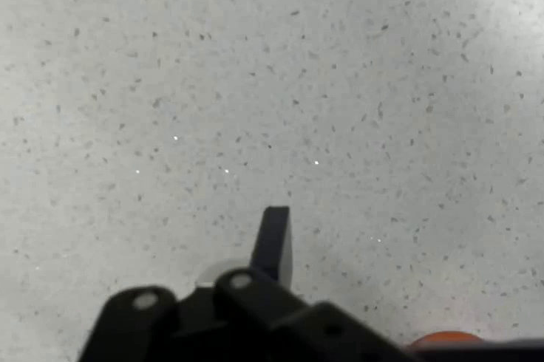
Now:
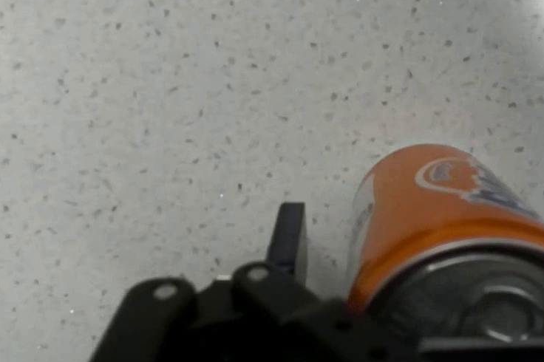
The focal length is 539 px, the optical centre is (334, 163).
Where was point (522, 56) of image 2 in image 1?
[504, 259]
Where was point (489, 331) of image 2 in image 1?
out of view
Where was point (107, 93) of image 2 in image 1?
hidden
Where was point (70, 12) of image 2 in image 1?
[159, 279]
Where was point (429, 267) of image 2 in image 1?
out of view
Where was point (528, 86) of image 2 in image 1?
[512, 280]
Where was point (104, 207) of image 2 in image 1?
out of view
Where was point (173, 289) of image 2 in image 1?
on the gripper
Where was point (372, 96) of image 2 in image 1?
[395, 304]
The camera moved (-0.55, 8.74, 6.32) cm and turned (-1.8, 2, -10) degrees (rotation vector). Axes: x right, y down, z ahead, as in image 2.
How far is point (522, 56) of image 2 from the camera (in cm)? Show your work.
In image 1: (504, 259)
Lens distortion: small
Corrected for the turn = (504, 259) rotated by (1.8, -2, 10) degrees = (465, 267)
Disparity in y = 267 - 56 = 211 px
Pixels from centre = 267 - 163 = 104 px
Depth = (focal length * move down - pixels from centre * move ahead) / disparity = (539 * 8.74 - 104 * 6.32) / 211 = (4710.86 - 657.28) / 211 = 4053.58 / 211 = 19.2 cm
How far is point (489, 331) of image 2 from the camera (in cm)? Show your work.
In image 1: out of view, so can't triangulate
Depth by eye: about 12.1 cm
